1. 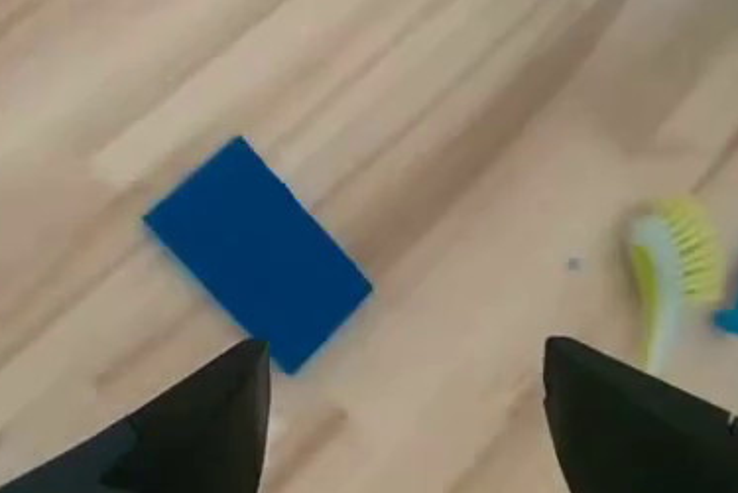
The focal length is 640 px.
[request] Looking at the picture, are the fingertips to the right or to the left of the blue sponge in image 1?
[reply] right
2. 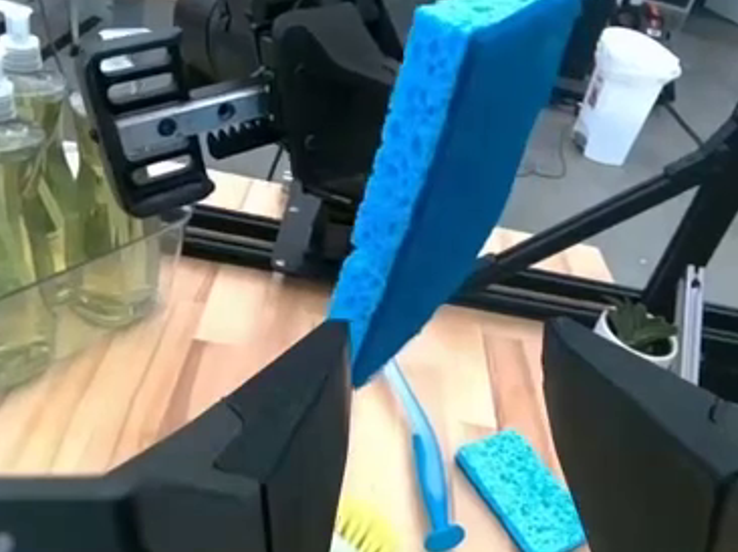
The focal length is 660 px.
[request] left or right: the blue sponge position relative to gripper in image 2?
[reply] right
